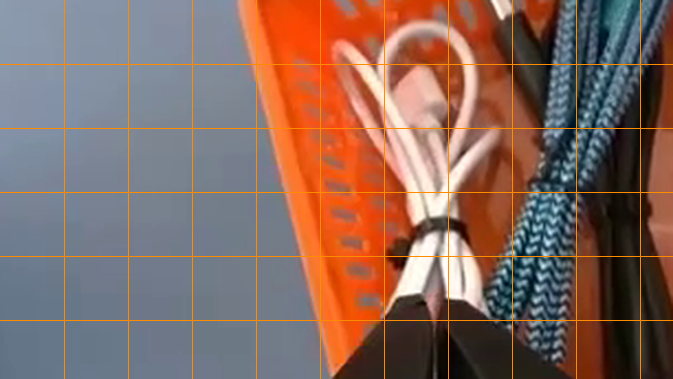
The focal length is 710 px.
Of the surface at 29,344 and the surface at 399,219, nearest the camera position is the surface at 399,219.
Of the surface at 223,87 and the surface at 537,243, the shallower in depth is the surface at 537,243.
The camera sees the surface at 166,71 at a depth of 26.4 centimeters.
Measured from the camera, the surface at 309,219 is 15.5 centimeters away.
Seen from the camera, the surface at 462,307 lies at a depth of 10.0 centimeters.
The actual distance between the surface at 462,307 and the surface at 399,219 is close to 9.2 centimeters.
